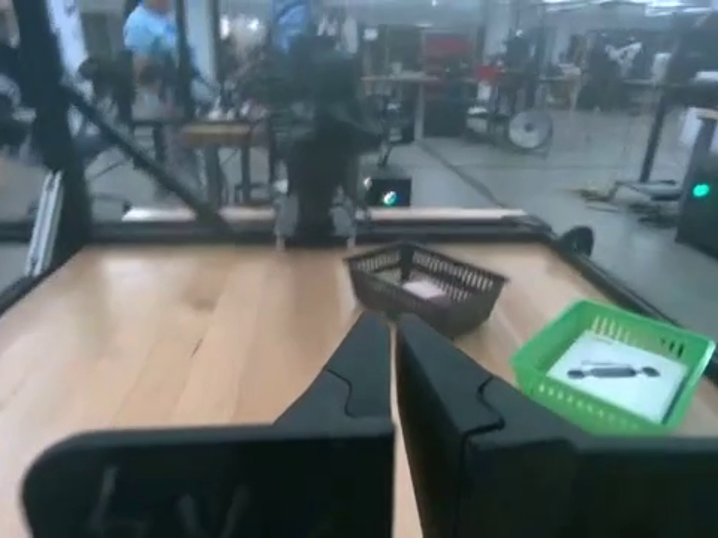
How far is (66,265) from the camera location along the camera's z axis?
25.62 inches

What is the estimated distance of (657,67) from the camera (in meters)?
4.12

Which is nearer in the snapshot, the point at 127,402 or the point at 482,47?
the point at 127,402

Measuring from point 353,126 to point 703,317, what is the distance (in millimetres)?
2645

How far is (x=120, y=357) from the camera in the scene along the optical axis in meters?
0.46

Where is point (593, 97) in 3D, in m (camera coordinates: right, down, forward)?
(2.118, -1.552, 4.405)

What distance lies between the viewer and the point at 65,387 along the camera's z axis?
0.41m

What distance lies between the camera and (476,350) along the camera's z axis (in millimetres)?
492

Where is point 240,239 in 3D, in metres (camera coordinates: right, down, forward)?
(-0.182, -0.045, 0.741)

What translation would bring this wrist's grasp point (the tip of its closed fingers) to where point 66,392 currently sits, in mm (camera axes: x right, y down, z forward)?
(-257, 86, 298)

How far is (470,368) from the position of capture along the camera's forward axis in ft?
0.27

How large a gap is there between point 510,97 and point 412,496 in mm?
4949

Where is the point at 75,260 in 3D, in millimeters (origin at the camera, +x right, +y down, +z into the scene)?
(-394, -12, 668)

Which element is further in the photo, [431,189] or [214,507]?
[431,189]

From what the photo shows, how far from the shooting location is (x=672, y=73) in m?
4.04

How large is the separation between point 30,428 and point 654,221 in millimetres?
4534

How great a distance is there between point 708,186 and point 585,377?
147.05 inches

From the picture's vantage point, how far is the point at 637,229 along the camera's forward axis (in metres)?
3.84

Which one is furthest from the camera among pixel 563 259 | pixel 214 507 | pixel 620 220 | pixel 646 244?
pixel 620 220

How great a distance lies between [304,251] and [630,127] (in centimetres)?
452.9

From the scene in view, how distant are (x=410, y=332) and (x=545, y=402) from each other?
1.045ft

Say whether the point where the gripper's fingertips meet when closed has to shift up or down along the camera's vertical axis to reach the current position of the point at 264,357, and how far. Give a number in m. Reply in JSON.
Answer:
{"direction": "down", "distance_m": 0.067}

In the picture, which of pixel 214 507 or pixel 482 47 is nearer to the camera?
pixel 214 507

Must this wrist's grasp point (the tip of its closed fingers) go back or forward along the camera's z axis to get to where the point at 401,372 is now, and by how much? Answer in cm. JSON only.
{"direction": "back", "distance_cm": 1.7}

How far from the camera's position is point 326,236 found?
747 millimetres

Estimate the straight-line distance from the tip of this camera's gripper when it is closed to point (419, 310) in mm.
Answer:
394

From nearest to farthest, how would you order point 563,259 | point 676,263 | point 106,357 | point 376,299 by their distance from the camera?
1. point 106,357
2. point 376,299
3. point 563,259
4. point 676,263
